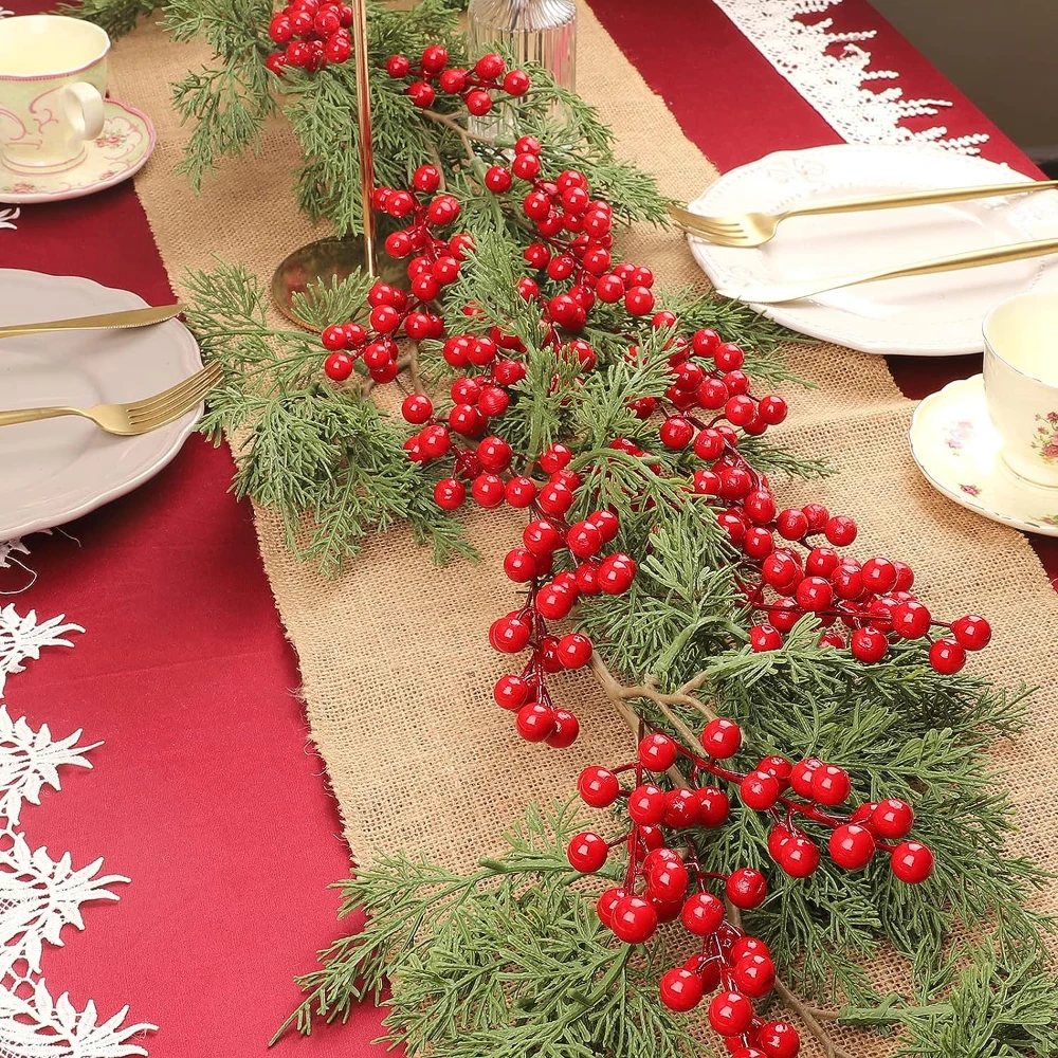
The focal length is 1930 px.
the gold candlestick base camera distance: 126.2 cm
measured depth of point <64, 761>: 95.1 cm
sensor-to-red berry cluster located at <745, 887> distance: 83.4 cm
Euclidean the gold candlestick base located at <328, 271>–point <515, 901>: 52.7 cm
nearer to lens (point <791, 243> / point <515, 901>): point <515, 901>
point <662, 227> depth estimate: 131.8 cm
